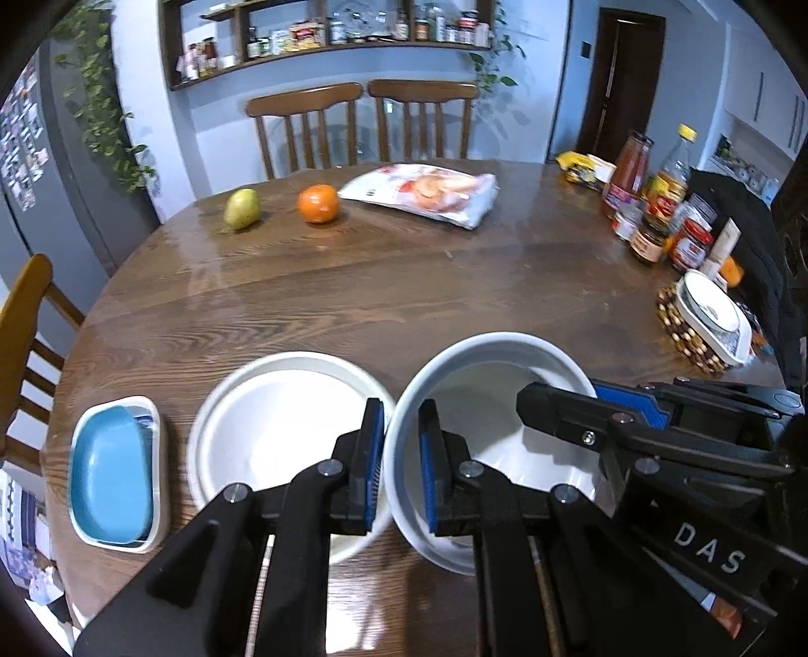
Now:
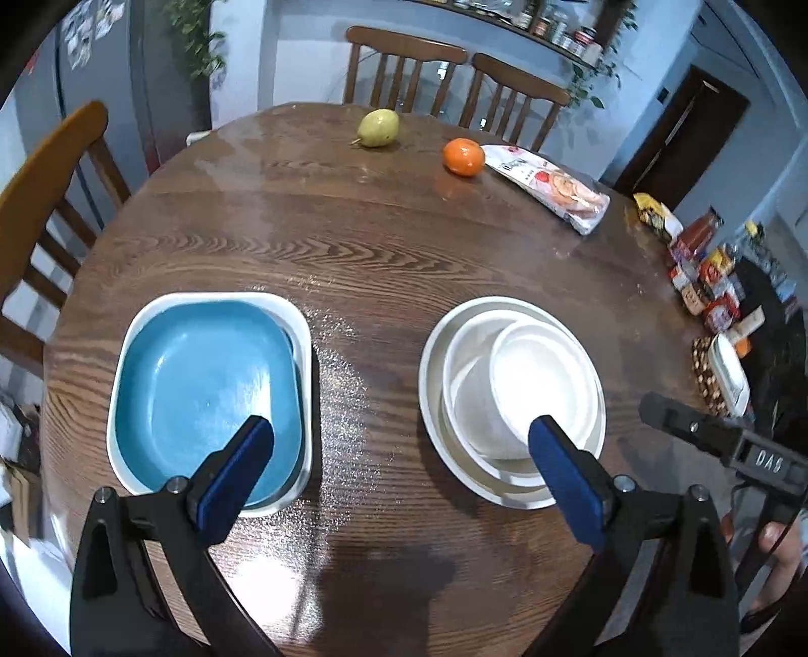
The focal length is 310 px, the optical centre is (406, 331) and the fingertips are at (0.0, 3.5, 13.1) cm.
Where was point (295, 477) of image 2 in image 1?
[147, 531]
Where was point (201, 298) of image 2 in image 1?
[103, 408]
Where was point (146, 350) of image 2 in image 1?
[83, 451]
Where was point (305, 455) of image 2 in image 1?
[154, 512]
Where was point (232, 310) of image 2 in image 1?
[117, 413]
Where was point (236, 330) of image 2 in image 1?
[123, 427]
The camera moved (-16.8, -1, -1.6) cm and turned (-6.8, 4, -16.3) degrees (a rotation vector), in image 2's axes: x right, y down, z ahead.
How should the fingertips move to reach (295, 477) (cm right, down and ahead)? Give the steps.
Same point in image 1: (147, 531)
Lens distortion: too large to triangulate
Estimated depth ~ 14.9 cm
Right of the camera ~ -6.1 cm
Down from the camera ~ 8.0 cm
From the fingertips = (right, down, depth) - fingertips = (-6.1, 8.0, 14.9) - (0.0, 3.5, 13.1) = (-6.1, 4.5, 1.8) cm
Would the fingertips close on that exact spot? no
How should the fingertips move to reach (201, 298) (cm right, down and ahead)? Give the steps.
Same point in image 1: (103, 408)
Lens distortion: too large to triangulate
Estimated depth ~ 18.1 cm
Right of the camera ~ -14.2 cm
Down from the camera ~ -2.3 cm
From the fingertips = (right, down, depth) - fingertips = (-14.2, -2.3, 18.1) - (0.0, 3.5, 13.1) = (-14.2, -5.8, 5.0) cm
Would the fingertips close on that exact spot? no
